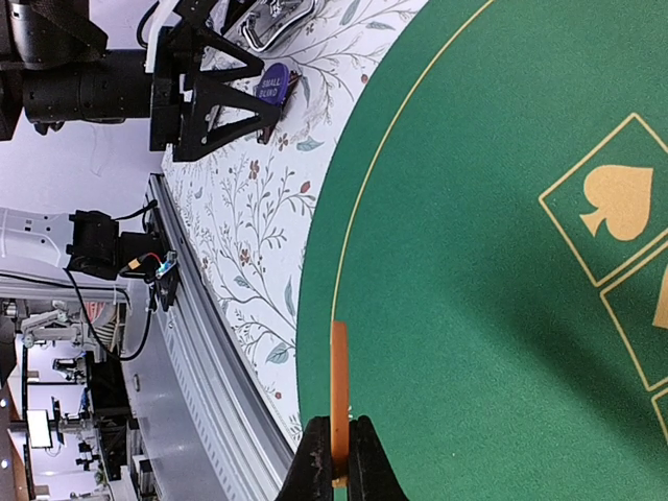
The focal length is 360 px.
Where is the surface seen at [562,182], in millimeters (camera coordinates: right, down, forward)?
(89, -26, 119)

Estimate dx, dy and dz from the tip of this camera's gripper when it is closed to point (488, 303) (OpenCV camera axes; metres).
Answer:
(0.063, -0.029, 0.047)

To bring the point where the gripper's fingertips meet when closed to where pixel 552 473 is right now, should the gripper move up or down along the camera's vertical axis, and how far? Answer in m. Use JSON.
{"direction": "down", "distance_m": 0.039}

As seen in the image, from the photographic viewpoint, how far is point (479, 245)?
14.6 centimetres

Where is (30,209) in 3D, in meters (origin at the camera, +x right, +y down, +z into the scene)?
(-0.605, -0.078, 0.523)

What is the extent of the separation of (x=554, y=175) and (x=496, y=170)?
0.088ft

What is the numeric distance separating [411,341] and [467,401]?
4.1cm

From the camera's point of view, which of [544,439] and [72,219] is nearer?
[544,439]

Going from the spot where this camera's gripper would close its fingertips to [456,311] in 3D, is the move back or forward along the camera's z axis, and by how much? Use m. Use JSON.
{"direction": "forward", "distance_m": 0.058}

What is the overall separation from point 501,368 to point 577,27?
15.2 cm

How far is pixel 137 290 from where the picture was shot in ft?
2.112

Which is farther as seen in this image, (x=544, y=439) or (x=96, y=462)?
(x=96, y=462)

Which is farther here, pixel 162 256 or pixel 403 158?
pixel 162 256

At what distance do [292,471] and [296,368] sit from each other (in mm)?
171

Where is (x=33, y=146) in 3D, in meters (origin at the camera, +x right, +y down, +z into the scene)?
(-0.554, -0.187, 0.470)

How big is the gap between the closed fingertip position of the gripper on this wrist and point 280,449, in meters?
0.201

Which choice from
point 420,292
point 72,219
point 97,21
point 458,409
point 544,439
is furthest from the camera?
point 97,21

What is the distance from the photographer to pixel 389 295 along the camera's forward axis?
181 mm

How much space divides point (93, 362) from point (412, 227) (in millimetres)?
3854

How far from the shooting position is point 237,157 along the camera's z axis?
1.092 ft

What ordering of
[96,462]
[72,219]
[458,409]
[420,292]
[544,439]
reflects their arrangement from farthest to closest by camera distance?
1. [96,462]
2. [72,219]
3. [420,292]
4. [458,409]
5. [544,439]

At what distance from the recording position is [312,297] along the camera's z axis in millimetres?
226

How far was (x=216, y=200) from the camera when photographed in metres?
0.360

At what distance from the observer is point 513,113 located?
0.135m

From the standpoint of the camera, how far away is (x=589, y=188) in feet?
0.363

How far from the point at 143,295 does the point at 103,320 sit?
0.262 meters

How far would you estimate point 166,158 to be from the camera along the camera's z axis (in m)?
0.549
